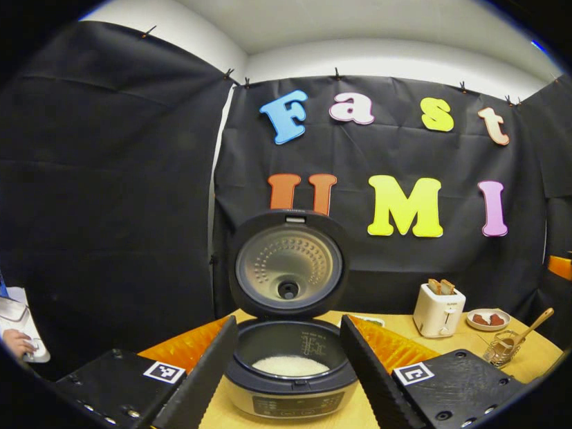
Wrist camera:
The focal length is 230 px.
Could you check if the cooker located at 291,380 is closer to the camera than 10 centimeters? no
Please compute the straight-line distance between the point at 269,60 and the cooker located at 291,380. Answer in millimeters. 1895 millimeters
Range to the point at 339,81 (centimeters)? 98.8 centimeters
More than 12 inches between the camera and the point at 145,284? yes
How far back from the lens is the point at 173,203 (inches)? 35.7 inches
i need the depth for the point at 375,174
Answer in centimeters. 89.3 centimeters
